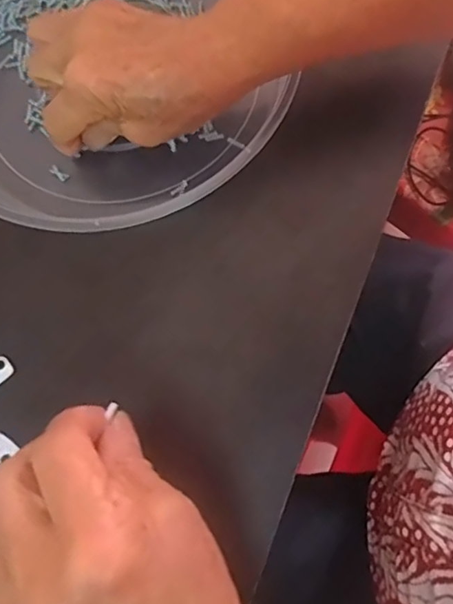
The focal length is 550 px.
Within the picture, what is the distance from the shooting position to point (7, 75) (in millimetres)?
358

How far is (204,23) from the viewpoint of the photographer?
256 millimetres

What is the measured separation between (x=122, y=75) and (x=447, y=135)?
1.561 ft

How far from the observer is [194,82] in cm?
25.7

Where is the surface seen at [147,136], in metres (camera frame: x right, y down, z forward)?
(-0.041, -0.088, 0.283)

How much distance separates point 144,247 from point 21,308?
75 mm

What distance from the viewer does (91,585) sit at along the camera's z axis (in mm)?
199

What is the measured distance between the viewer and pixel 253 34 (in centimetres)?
24.9

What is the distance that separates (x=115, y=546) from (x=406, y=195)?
1.772 feet

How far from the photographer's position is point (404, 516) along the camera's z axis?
0.364 meters

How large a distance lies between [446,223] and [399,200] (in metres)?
0.061

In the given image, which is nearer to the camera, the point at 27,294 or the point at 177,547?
the point at 177,547

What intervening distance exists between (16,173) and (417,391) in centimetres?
33.1

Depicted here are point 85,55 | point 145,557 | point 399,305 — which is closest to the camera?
point 145,557

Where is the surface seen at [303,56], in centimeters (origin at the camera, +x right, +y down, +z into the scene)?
(3.8, -12.1, 25.4)

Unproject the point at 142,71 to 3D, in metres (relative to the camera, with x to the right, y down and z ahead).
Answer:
(-0.040, -0.111, 0.255)

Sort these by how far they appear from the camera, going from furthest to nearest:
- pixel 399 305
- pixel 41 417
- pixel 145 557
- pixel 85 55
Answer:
pixel 399 305 → pixel 41 417 → pixel 85 55 → pixel 145 557

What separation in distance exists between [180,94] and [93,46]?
46mm

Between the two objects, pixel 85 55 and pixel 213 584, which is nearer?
pixel 213 584

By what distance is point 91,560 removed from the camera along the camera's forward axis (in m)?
0.200

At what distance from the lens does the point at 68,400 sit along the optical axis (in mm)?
321

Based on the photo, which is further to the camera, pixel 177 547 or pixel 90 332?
pixel 90 332

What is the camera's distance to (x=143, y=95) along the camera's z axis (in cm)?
25.9
